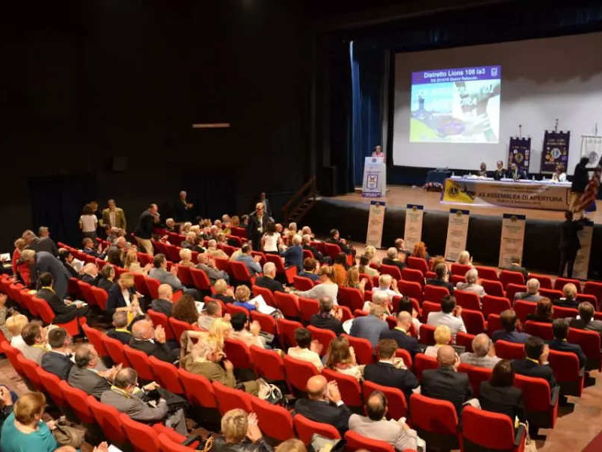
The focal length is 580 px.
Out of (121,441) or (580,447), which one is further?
(580,447)

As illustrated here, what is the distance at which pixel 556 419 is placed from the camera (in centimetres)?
568

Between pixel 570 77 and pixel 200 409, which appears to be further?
pixel 570 77

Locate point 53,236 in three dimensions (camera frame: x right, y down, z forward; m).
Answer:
(-5.82, 0.26, 13.52)

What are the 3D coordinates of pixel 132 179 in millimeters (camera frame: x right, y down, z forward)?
(-4325, -1185, 14737)

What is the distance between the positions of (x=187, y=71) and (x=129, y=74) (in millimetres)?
1612

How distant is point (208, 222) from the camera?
12.9m

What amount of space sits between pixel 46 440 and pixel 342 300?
4738mm

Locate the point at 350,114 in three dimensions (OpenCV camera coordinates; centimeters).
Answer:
(147, -332, 1724)

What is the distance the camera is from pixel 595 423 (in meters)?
5.61

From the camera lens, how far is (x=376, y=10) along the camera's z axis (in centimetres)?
1521

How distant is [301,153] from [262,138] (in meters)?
1.45

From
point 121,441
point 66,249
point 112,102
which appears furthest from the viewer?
point 112,102

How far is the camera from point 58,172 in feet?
44.3

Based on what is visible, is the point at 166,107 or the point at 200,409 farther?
the point at 166,107

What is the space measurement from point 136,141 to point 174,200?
1867 mm

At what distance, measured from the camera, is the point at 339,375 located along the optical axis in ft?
15.8

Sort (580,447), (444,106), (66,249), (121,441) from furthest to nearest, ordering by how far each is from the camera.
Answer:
(444,106), (66,249), (580,447), (121,441)

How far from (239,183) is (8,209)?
6208 mm

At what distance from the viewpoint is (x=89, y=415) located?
4521mm

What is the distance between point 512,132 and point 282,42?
718 cm

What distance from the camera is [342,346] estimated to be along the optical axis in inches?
195

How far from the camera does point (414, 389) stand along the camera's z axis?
16.1 ft
